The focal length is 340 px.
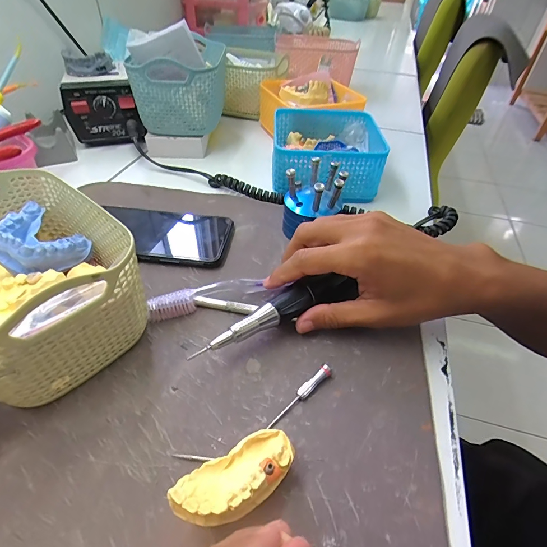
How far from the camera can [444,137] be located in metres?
0.94

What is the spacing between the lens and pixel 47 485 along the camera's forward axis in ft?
0.61

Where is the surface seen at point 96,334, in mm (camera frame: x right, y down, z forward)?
(-109, 37, 207)

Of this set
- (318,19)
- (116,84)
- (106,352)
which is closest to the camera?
(106,352)

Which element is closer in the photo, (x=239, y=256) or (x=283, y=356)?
(x=283, y=356)

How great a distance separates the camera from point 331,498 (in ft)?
0.61

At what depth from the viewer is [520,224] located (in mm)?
1941

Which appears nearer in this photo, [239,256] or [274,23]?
[239,256]

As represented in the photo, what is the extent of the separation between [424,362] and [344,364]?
0.06 m

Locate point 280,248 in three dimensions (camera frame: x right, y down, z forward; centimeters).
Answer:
(0.7, -2.5, 34.3)

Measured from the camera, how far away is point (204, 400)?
0.737ft

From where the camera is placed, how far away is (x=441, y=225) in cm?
36.2

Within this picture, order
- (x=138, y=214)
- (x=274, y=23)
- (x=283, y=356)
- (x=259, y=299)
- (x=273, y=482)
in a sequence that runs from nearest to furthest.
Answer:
(x=273, y=482) < (x=283, y=356) < (x=259, y=299) < (x=138, y=214) < (x=274, y=23)

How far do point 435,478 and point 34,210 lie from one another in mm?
348

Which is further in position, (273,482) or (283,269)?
(283,269)

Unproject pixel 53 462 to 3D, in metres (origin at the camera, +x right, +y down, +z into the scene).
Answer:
(-0.127, 0.109, 0.194)

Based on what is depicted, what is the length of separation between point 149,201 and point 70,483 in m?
0.30

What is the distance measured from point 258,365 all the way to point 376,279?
0.10 metres

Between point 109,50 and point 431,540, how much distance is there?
0.79 m

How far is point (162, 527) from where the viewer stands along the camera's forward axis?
175 millimetres

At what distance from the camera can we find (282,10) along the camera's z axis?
3.733 feet

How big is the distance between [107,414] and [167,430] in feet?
0.13

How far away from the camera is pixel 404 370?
9.72 inches
